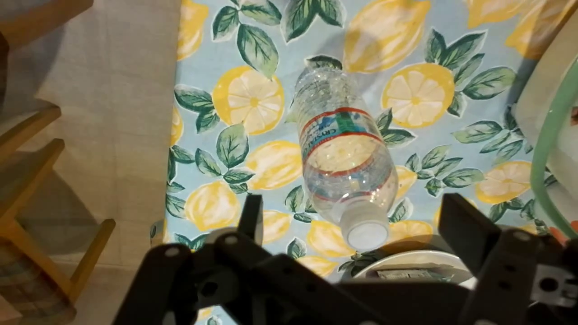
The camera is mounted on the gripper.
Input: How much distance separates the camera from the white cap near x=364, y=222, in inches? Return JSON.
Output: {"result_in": 7.3}
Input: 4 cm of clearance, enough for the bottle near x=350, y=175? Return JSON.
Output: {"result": false}
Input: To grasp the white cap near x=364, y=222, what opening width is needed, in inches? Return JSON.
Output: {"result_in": 1.1}
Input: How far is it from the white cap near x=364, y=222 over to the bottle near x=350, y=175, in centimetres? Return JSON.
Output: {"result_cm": 3.2}
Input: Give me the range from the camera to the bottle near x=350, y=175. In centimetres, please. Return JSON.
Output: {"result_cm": 20.4}
